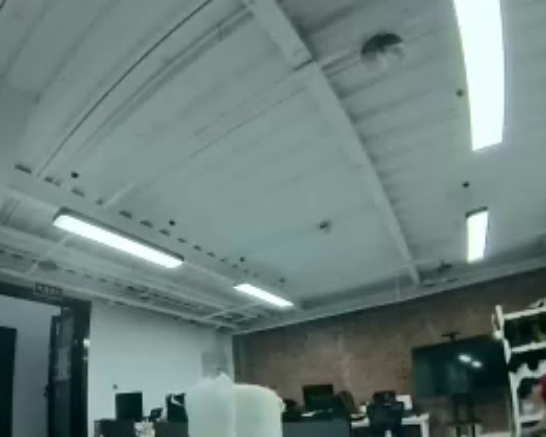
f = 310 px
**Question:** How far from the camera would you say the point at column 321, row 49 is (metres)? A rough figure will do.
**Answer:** The depth is 1.6 m.

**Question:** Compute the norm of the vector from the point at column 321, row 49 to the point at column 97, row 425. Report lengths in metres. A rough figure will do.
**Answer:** roughly 4.0 m

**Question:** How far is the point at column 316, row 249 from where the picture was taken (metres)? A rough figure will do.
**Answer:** It's 3.5 m away.

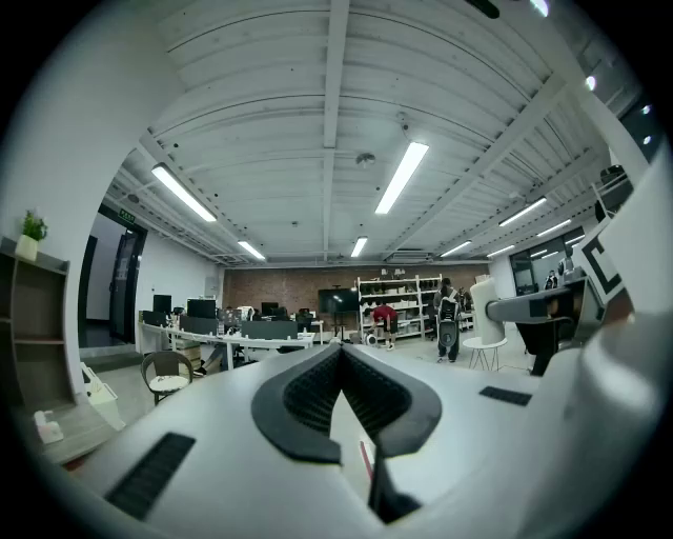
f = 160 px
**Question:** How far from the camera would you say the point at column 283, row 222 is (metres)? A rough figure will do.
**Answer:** The depth is 2.8 m.

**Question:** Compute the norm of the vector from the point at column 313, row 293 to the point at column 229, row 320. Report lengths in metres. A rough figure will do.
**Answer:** roughly 2.6 m

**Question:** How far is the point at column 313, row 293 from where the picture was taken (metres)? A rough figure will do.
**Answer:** It's 4.4 m away.

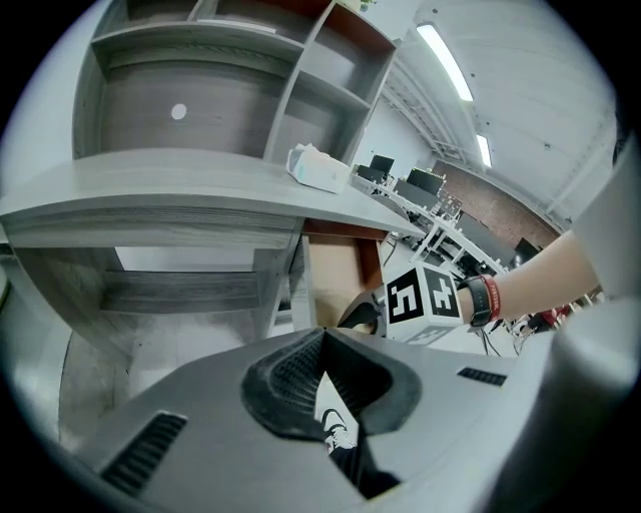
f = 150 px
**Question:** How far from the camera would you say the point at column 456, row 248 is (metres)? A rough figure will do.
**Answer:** The depth is 3.1 m.

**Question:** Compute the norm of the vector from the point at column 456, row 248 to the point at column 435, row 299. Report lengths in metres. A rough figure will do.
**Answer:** roughly 4.5 m

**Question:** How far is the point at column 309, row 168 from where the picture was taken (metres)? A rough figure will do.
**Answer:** It's 0.2 m away.

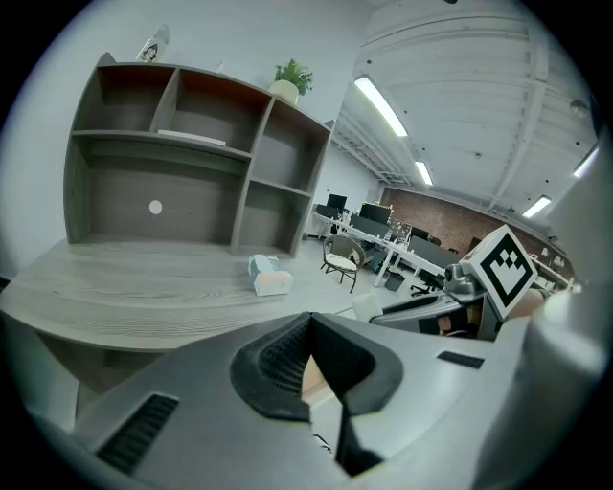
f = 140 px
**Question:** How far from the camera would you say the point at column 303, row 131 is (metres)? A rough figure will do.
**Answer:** The depth is 0.5 m.

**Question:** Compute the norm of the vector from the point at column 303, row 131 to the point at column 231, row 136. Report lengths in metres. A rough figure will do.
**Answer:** roughly 0.3 m

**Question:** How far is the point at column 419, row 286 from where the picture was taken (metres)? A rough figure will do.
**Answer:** It's 2.5 m away.

